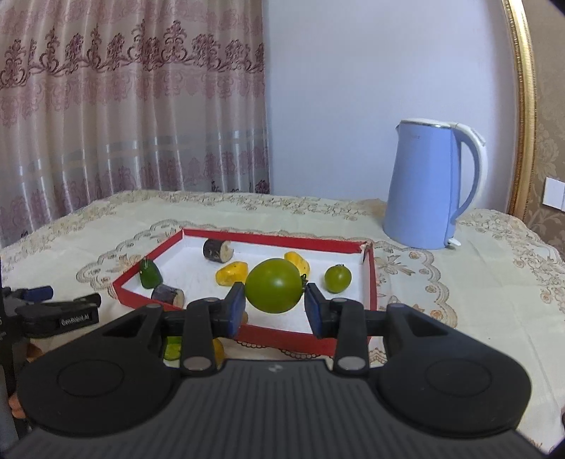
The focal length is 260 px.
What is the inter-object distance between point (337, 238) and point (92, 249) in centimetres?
49.8

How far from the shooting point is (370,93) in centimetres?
103.1

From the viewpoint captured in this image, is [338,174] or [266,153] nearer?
[338,174]

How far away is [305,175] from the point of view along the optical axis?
4.548ft

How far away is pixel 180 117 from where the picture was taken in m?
1.067

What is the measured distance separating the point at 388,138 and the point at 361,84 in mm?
281

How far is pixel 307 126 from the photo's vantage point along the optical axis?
1.285 meters

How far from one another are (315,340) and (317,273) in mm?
154

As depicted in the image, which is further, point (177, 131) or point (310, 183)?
point (310, 183)

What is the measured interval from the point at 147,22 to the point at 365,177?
127.5 cm

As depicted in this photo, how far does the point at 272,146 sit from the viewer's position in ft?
4.799

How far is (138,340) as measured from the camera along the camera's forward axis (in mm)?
62

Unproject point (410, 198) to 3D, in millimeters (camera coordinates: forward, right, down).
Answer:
(429, 246, -44)

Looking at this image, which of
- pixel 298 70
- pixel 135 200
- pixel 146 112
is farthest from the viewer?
pixel 298 70

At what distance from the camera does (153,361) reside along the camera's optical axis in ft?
0.175

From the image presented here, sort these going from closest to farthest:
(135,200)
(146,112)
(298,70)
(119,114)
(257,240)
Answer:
(257,240) → (135,200) → (119,114) → (146,112) → (298,70)

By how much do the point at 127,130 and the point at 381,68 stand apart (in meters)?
1.123

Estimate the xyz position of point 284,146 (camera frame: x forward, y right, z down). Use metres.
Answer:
(1.410, 0.057, -0.425)

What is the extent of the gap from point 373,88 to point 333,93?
20.4 centimetres

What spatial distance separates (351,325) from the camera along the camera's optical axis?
0.076 m

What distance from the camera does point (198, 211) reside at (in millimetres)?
642

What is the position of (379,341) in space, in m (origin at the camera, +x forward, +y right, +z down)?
(0.232, 0.106, 0.119)

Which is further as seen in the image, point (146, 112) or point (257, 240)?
point (146, 112)
